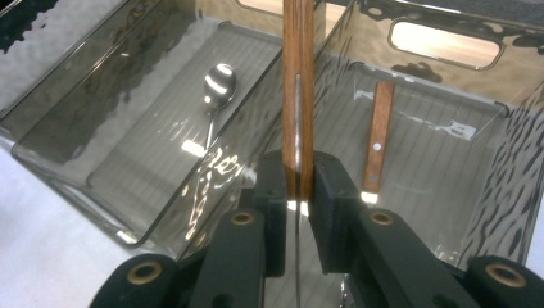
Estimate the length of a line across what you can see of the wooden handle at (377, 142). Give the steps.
Actual size ~ 9.6 cm
Edge pixels: (371, 191), (386, 81)
Size in pixels = sqrt((386 - 371)**2 + (191 - 81)**2) = 111 px
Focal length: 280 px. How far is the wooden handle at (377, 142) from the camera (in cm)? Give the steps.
Depth = focal length * actual size / size in pixels = 280 * 9.6 / 111 = 24.2 cm
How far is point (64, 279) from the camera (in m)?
0.247
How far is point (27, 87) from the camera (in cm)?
36.9
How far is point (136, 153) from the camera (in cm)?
29.2
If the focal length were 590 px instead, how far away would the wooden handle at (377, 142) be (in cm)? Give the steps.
Depth = focal length * actual size / size in pixels = 590 * 9.6 / 111 = 51.0 cm
